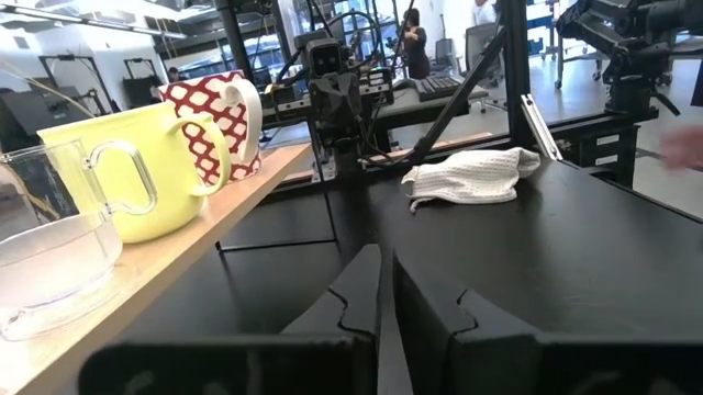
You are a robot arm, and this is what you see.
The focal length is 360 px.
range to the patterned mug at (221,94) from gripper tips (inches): 11.5
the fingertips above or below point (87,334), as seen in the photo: above
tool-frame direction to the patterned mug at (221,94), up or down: up
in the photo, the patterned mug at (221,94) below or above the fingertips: above
